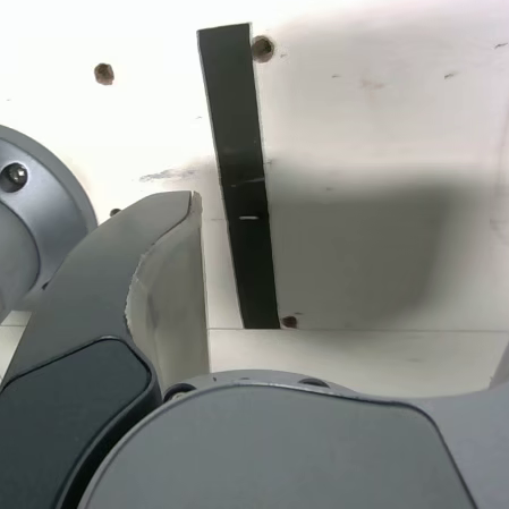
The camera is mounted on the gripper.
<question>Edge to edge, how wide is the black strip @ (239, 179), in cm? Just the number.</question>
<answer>2</answer>
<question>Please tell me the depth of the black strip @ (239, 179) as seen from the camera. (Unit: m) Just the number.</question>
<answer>0.19</answer>
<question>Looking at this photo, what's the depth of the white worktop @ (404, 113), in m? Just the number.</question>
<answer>0.17</answer>
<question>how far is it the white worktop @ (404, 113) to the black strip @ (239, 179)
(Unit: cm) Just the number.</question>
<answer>7</answer>
